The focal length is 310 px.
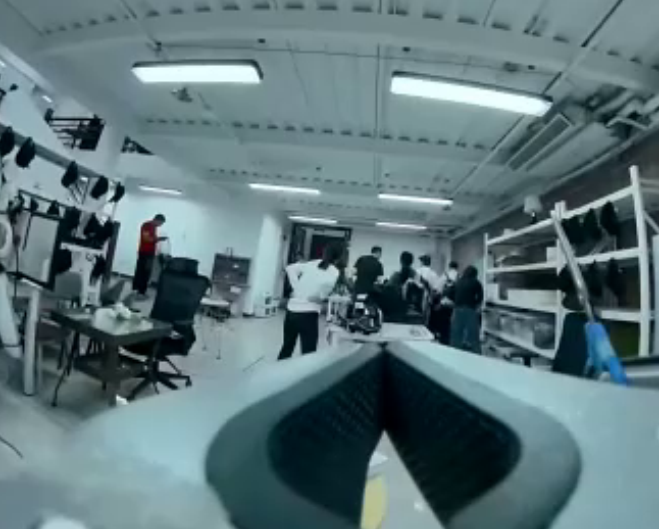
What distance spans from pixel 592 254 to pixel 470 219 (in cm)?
235.9

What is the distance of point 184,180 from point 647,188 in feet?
18.104

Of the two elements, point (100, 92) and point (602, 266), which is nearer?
point (602, 266)

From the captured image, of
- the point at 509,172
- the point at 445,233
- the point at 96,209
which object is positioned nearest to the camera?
the point at 96,209

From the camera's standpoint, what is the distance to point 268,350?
4190 mm

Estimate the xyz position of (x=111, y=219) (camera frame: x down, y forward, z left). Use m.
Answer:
(-0.372, 3.066, 2.404)

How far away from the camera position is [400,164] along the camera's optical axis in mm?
3891

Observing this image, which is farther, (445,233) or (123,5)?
(445,233)

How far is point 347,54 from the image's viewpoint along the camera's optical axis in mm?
1871

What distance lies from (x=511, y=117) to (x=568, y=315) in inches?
74.71

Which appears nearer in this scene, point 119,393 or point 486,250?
point 119,393

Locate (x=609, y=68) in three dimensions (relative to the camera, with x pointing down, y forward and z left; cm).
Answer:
(-122.2, 128.6, -190.9)

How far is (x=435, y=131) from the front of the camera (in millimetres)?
2964

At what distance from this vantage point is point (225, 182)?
15.301 feet

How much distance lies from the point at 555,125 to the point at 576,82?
410 millimetres

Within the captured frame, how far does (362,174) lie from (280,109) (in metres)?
1.719

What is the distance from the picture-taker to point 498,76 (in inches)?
74.15

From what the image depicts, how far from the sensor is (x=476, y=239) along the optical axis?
4565 millimetres

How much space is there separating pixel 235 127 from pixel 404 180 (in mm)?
2536

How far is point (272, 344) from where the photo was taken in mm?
4563

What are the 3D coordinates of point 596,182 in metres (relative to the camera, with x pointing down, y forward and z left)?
(-0.685, 2.385, -2.728)

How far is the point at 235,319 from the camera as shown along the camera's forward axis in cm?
546.6

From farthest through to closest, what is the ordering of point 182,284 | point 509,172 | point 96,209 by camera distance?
point 509,172
point 96,209
point 182,284
